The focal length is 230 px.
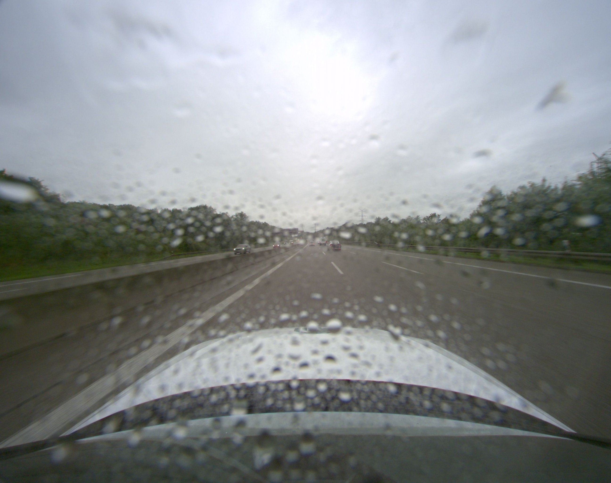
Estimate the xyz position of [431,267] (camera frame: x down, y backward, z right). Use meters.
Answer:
(1.44, -12.42, 6.63)

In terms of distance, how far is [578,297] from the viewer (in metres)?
5.62

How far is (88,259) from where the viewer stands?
1057 inches

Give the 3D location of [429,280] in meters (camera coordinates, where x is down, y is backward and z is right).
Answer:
(1.47, -8.45, 4.43)

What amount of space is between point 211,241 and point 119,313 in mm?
61879

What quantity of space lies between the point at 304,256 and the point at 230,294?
17287 millimetres

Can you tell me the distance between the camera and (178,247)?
46660 mm

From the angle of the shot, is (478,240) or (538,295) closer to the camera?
(538,295)

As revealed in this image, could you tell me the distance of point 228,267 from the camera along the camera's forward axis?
11912 millimetres

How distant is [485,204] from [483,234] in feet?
9.70

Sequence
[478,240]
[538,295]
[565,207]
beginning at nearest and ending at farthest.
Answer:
1. [538,295]
2. [565,207]
3. [478,240]

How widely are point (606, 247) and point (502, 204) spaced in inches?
347

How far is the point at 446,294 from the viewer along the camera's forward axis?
245 inches

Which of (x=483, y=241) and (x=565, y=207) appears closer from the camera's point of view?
(x=565, y=207)

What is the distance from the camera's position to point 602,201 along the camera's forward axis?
41.9ft

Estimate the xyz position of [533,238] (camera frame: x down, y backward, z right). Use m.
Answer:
(-0.14, -17.73, 17.34)

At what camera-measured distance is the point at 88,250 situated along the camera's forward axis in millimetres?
27933

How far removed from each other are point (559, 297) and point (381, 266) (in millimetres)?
7708

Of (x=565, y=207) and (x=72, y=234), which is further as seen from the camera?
(x=72, y=234)

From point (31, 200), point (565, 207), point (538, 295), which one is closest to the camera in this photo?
point (538, 295)

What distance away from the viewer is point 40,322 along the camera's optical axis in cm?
372

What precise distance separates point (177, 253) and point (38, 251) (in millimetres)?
21376

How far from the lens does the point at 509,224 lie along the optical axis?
19973mm
